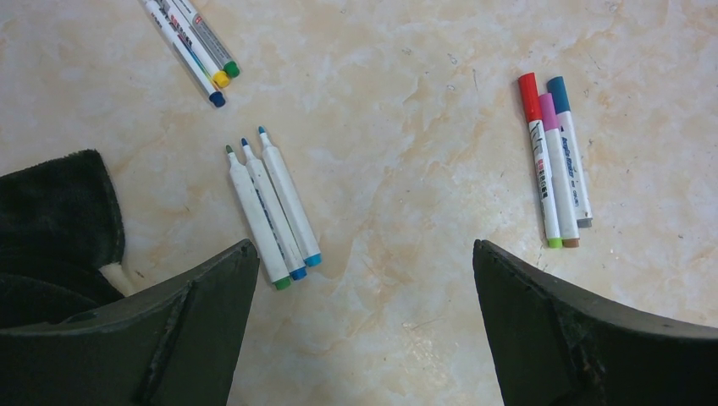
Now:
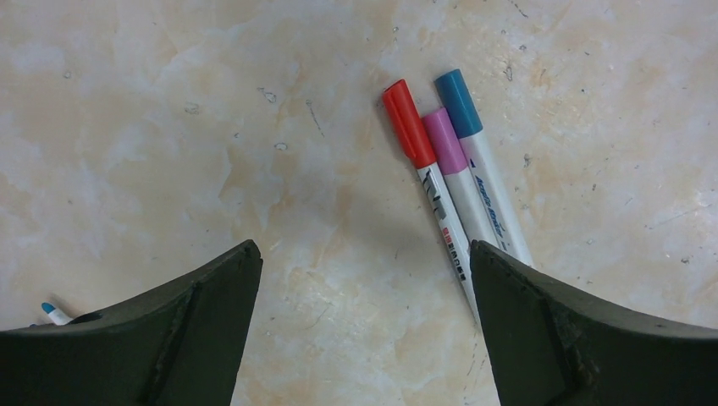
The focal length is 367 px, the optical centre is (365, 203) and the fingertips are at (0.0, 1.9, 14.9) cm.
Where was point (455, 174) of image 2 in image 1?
[553, 129]
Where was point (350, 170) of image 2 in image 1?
[487, 114]
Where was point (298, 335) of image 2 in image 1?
[421, 208]
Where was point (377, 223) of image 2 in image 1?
[495, 150]
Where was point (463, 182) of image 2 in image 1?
[556, 134]
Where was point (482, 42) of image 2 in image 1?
[575, 73]
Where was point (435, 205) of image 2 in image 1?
[537, 144]
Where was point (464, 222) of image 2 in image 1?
[552, 159]
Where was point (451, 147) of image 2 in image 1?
[553, 114]
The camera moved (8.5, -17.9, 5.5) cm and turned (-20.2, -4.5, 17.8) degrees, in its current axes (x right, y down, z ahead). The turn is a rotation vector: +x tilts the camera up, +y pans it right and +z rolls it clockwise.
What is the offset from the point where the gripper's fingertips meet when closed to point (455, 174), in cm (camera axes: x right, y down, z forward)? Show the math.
In image 1: (553, 129)
Lens distortion: small
With the camera's turn undone = (553, 129) rotated by (20.2, 4.5, -17.8) degrees = (568, -106)
Parallax in y = -106 - 174 = -280 px
Pixels from centre = -106 - 203 = -309 px
Depth = (focal length * move down - pixels from centre * move ahead) / parallax = (367 * (-17.9) - (-309) * 5.5) / (-280) = (-6569.3 - (-1699.5)) / (-280) = -4869.8 / (-280) = 17.4 cm
Right of the camera = (x - centre x) * depth / focal length = (455 - 365) * 17.4 / 367 = 4.3 cm
Down from the camera = (y - centre y) * depth / focal length = (174 - 203) * 17.4 / 367 = -1.4 cm
From the fingertips = (right, down, depth) - fingertips = (4.3, -1.4, 17.4) - (0.0, 1.9, 14.9) = (4.3, -3.3, 2.5) cm
Is that point where the fingertips would close? no
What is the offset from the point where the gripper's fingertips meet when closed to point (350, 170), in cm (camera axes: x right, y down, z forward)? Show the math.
In image 1: (487, 114)
Lens distortion: small
With the camera's turn undone = (487, 114) rotated by (20.2, 4.5, -17.8) degrees = (483, -96)
Parallax in y = -96 - 170 = -266 px
Pixels from centre = -96 - 203 = -299 px
Depth = (focal length * move down - pixels from centre * move ahead) / parallax = (367 * (-17.9) - (-299) * 5.5) / (-266) = (-6569.3 - (-1644.5)) / (-266) = -4924.8 / (-266) = 18.5 cm
Right of the camera = (x - centre x) * depth / focal length = (350 - 365) * 18.5 / 367 = -0.8 cm
Down from the camera = (y - centre y) * depth / focal length = (170 - 203) * 18.5 / 367 = -1.7 cm
From the fingertips = (right, down, depth) - fingertips = (-0.8, -1.7, 18.5) - (0.0, 1.9, 14.9) = (-0.8, -3.6, 3.6) cm
Is that point where the fingertips would close? no
